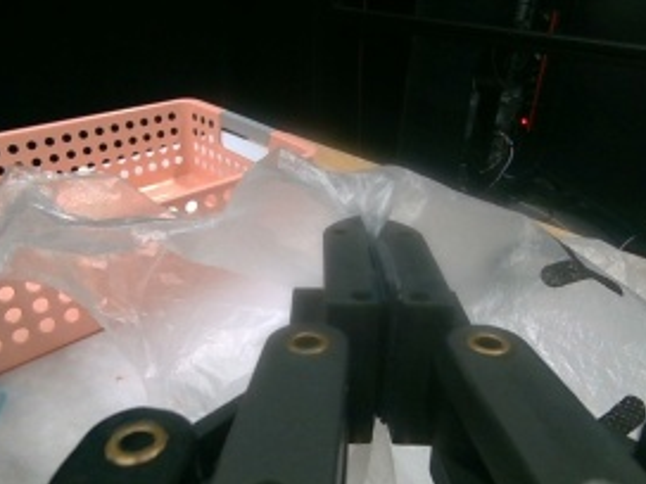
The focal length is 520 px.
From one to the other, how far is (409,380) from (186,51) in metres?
1.226

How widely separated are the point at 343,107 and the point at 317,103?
0.317 ft

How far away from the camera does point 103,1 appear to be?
3.261 ft

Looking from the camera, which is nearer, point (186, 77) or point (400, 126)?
point (186, 77)

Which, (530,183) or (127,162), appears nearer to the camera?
(127,162)

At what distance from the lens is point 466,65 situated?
1663 mm

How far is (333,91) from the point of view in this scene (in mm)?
1459

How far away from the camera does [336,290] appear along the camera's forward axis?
82 millimetres

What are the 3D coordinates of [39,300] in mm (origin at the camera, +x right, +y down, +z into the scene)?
(-165, 34, 301)

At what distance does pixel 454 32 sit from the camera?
3.774 ft

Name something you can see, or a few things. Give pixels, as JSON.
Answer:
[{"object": "basket", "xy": [62, 164]}, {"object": "bag", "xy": [205, 307]}]

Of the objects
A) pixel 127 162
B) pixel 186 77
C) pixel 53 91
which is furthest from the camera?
pixel 186 77

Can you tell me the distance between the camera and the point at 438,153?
1.749 m

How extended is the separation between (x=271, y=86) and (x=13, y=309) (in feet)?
3.886

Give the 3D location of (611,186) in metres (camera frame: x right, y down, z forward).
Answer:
(0.958, -0.185, 1.700)

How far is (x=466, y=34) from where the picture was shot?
1129 millimetres

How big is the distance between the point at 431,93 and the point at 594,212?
2.310 feet

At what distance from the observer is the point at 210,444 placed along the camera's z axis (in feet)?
0.210
